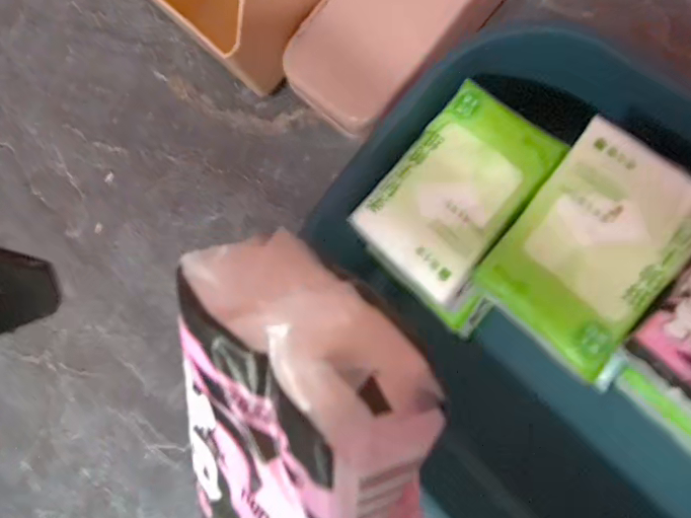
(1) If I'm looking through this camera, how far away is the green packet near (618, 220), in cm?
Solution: That's 23.8 centimetres.
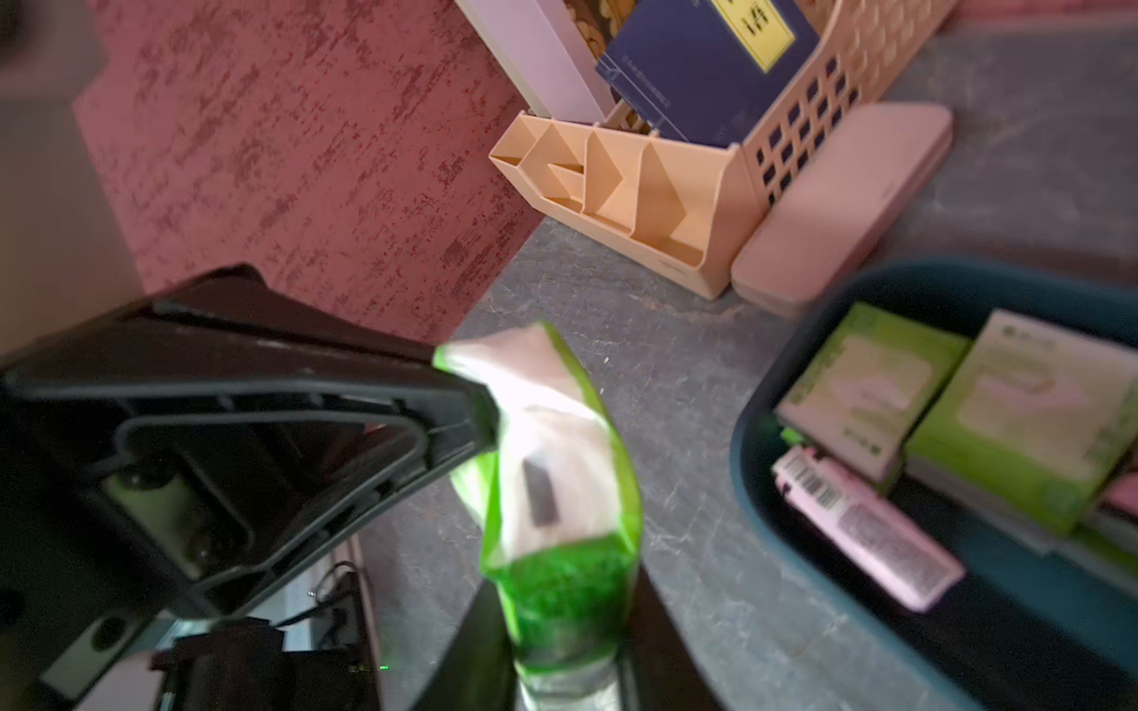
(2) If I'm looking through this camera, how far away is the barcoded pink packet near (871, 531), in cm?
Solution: That's 17.7 centimetres.
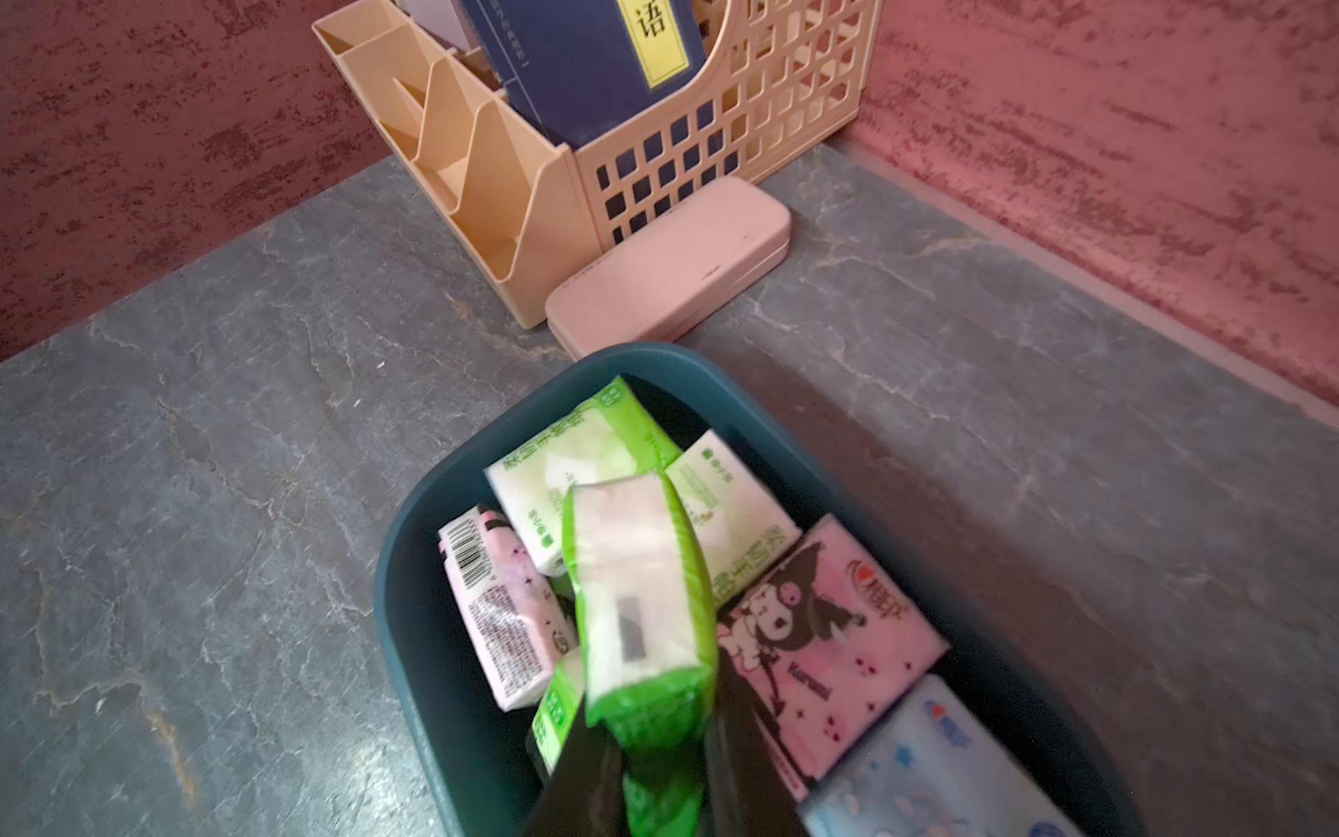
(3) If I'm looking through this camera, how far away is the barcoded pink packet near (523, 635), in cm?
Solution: That's 17.3 centimetres.
